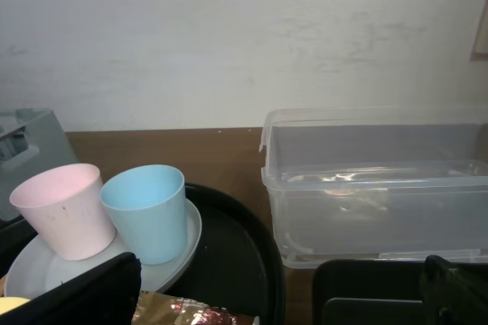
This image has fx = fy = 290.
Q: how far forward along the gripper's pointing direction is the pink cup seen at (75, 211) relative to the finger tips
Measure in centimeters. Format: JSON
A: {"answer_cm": 15.7}
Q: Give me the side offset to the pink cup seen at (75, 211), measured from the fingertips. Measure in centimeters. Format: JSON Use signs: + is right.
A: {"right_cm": -19.3}
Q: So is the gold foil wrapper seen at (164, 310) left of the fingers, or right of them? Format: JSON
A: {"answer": "left"}
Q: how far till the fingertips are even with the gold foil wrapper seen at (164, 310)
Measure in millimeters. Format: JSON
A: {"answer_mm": 94}
